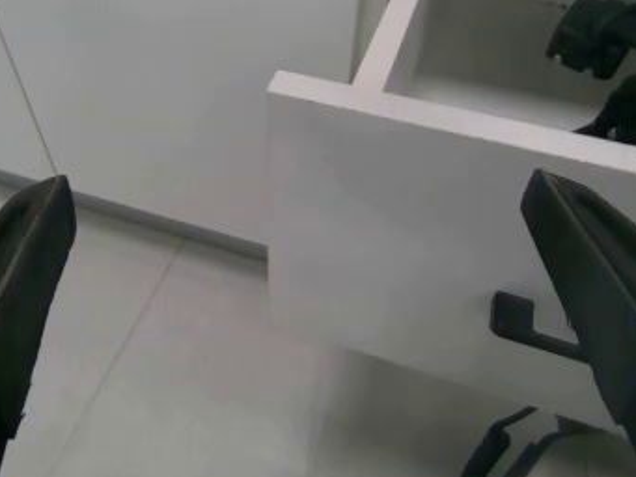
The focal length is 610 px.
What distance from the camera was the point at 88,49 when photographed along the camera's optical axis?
631 mm

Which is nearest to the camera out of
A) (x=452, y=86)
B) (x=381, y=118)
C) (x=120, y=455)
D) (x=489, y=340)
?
(x=381, y=118)

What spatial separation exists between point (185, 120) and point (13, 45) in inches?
8.49

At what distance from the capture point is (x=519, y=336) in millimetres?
350

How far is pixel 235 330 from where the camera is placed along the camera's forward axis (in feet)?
2.82

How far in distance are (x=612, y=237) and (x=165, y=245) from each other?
0.87 meters

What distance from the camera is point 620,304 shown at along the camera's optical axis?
0.329 feet

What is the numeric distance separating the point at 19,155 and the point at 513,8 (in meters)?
0.67

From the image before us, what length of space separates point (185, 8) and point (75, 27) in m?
0.14

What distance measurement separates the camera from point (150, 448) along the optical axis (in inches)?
30.05

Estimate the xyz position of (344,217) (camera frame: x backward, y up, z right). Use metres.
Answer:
(-0.343, 0.012, 0.013)

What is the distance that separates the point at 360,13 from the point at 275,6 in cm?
7.7

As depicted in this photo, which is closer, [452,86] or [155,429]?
[452,86]

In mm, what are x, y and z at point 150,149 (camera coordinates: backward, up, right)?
(-732, 109, -209)

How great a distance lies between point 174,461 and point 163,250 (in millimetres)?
318

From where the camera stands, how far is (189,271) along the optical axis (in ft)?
2.98

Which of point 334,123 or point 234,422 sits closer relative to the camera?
point 334,123

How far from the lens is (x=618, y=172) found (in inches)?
10.63

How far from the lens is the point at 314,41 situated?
55.0 cm

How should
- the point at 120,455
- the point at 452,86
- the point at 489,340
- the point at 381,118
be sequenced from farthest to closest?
the point at 120,455
the point at 452,86
the point at 489,340
the point at 381,118

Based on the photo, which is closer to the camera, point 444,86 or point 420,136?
point 420,136

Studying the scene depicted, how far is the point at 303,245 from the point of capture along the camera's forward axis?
14.70 inches

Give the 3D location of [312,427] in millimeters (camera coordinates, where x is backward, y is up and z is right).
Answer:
(-793, -243, -10)
